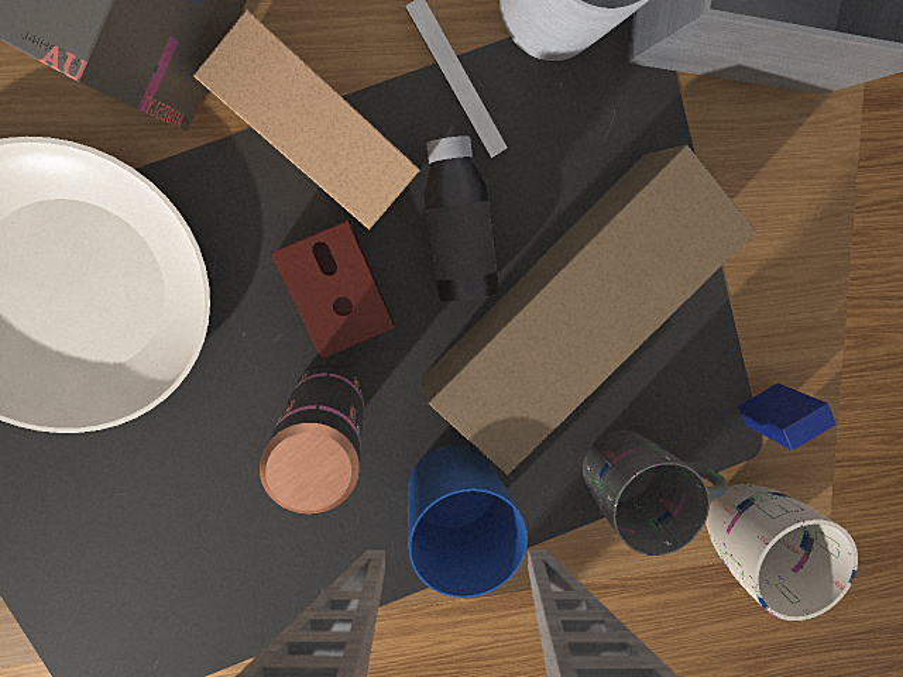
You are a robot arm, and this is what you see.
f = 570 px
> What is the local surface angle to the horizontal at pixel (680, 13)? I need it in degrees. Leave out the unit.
90
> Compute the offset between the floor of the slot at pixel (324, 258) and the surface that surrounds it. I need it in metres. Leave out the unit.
0.019
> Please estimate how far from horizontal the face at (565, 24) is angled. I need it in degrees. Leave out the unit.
89
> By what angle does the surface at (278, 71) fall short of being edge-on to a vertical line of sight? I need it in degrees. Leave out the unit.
90
